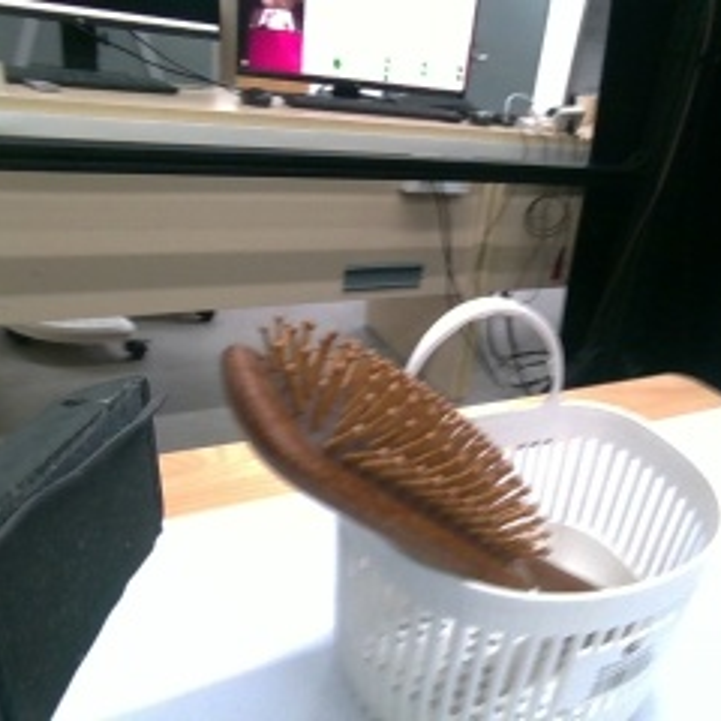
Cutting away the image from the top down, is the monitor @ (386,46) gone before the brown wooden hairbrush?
yes
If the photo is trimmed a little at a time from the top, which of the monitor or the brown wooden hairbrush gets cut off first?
the monitor
